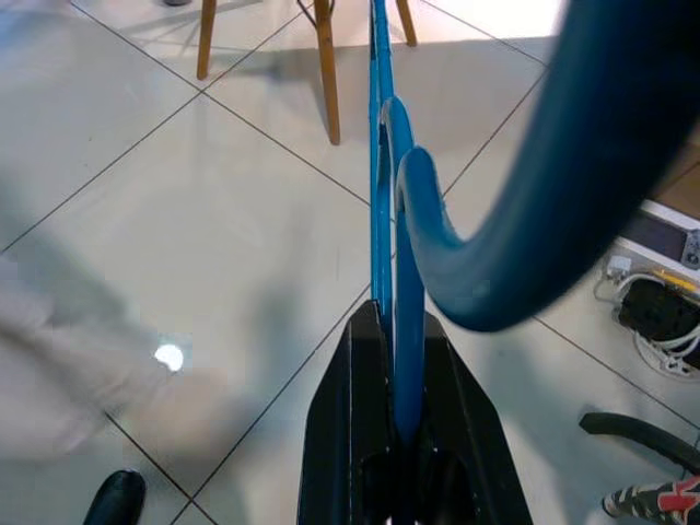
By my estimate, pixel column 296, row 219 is 81.2 cm from the camera.
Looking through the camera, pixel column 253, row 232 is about 80.0 cm away.
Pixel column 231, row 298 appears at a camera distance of 75.5 cm.
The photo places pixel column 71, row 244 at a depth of 79.8 cm.
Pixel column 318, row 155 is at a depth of 87.1 cm.
